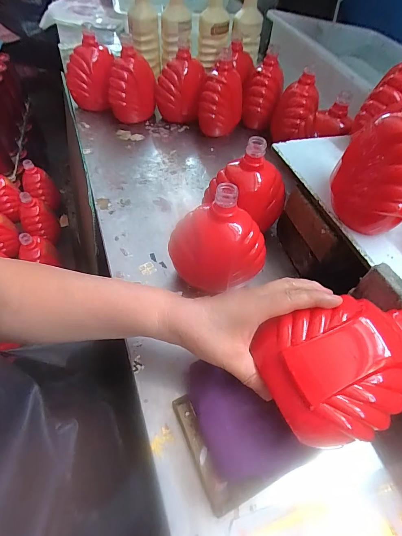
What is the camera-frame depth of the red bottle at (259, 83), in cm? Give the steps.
Edge pixels: (275, 48), (245, 126)
Actual span across the view ≈ 20.0 cm
Span in the image = √((275 − 245)² + (126 − 48)²) = 84 px
Focal length ≈ 300 px
Distance = focal length × actual span ÷ span in the image = 300 × 20.0 ÷ 84 = 71.4 cm
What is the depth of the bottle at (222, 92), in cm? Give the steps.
Edge pixels: (226, 47), (219, 137)
Actual span across the view ≈ 21.1 cm
Span in the image = √((226 − 219)² + (137 − 47)²) = 90 px
Distance = focal length × actual span ÷ span in the image = 300 × 21.1 ÷ 90 = 70.3 cm
